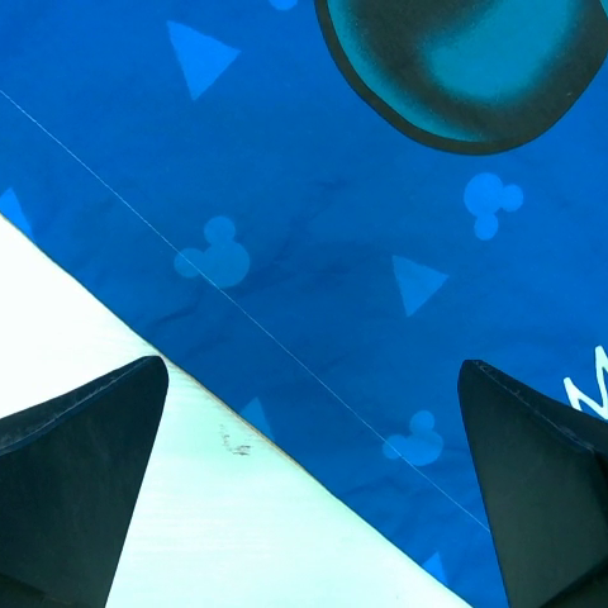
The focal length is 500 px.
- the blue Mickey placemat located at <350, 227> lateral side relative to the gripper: Right
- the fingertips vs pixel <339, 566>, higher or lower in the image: Higher
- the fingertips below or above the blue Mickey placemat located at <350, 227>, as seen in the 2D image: Below
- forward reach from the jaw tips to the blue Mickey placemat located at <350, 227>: 4.6 in
